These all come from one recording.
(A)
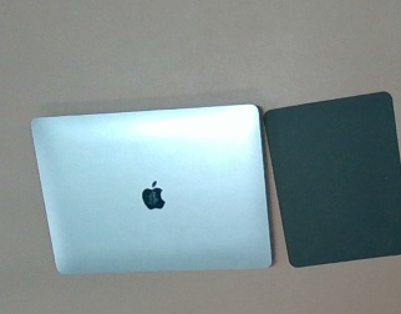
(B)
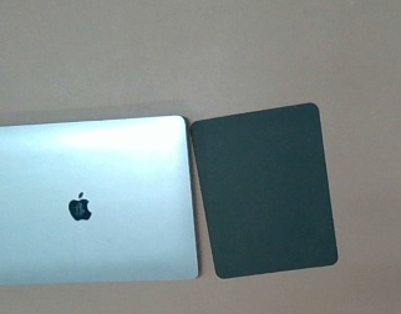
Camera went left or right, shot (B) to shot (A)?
left
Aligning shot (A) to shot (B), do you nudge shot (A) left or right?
left
